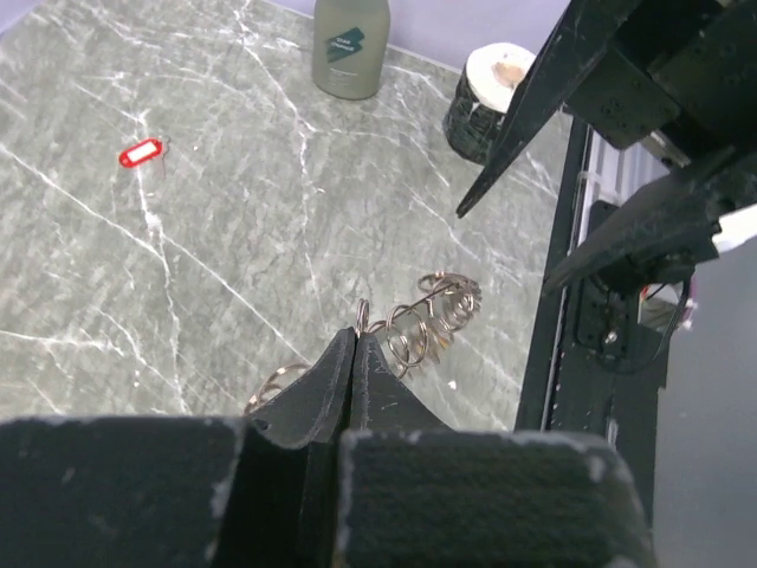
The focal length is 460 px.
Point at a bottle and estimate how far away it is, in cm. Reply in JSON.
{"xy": [350, 26], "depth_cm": 49.7}
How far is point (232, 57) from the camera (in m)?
0.59
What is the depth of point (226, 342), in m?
0.46
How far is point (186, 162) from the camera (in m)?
0.53
